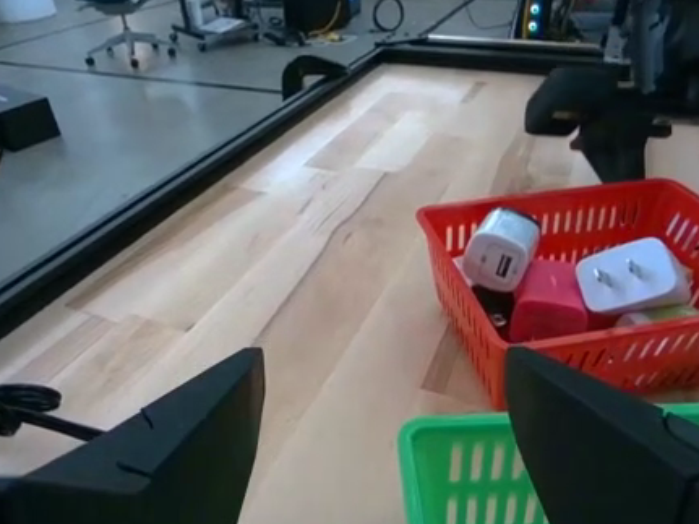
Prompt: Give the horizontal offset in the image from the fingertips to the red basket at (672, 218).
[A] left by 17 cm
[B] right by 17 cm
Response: [B]

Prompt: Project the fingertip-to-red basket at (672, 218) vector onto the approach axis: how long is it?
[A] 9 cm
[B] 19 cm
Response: [B]

